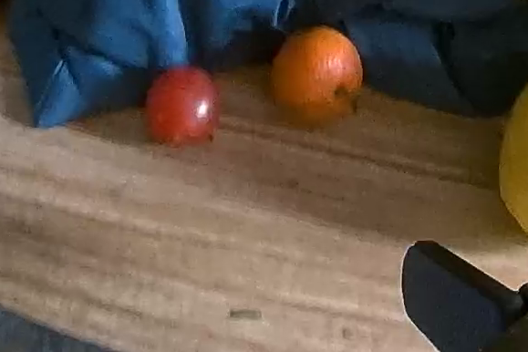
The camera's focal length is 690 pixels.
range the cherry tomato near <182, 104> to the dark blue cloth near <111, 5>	39 mm
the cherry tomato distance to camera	211 mm
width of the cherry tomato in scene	23 mm
